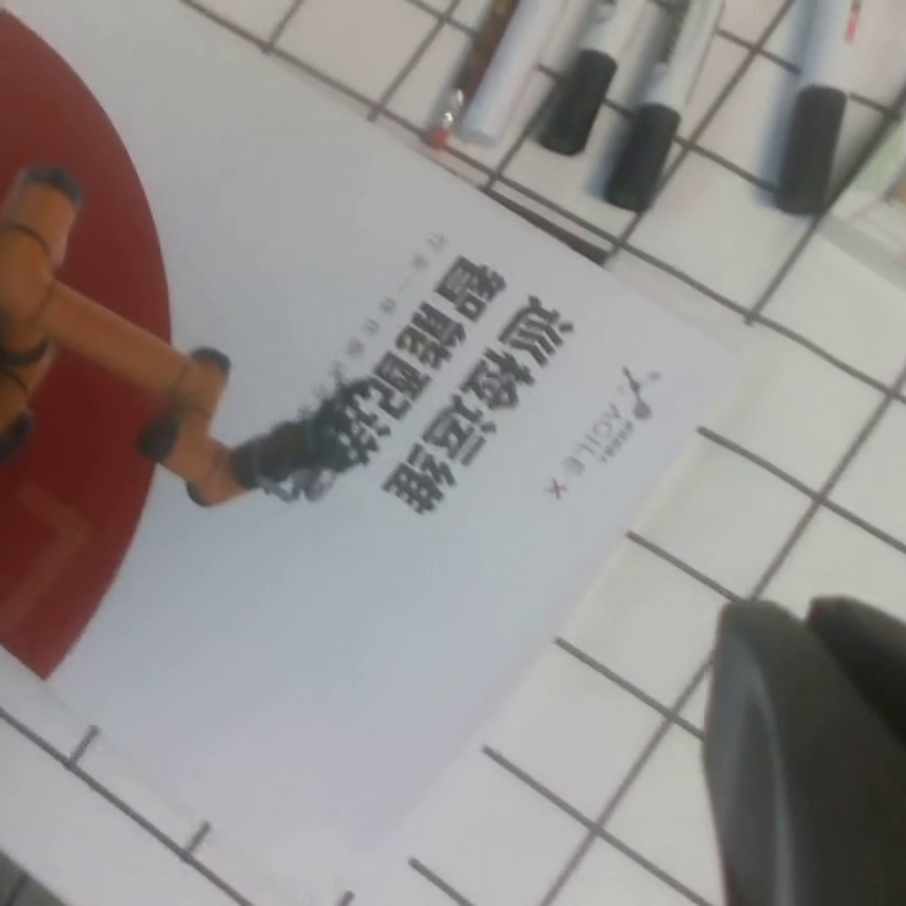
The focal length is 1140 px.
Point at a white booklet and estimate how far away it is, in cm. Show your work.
Location: (293, 659)
Edge pixels: (56, 690), (400, 146)
Apparent span = √((400 − 56)² + (690 − 146)²) = 644 px
True span ≈ 21.3 cm
Distance = focal length × true span / apparent span = 1140 × 21.3 / 644 = 37.7 cm
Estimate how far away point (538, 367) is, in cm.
36.5
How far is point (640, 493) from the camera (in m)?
0.35
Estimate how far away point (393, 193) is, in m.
0.38
